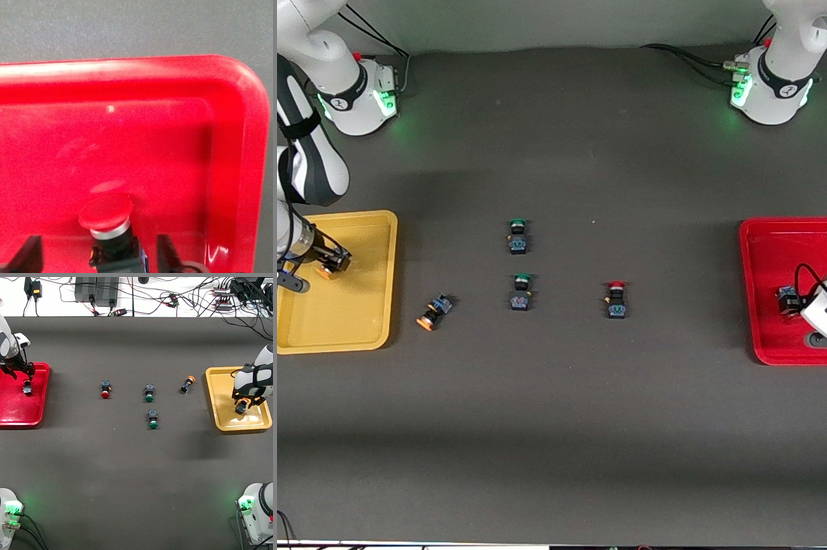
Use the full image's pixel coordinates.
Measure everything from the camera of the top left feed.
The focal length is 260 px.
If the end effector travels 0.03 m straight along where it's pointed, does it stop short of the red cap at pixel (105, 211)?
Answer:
no
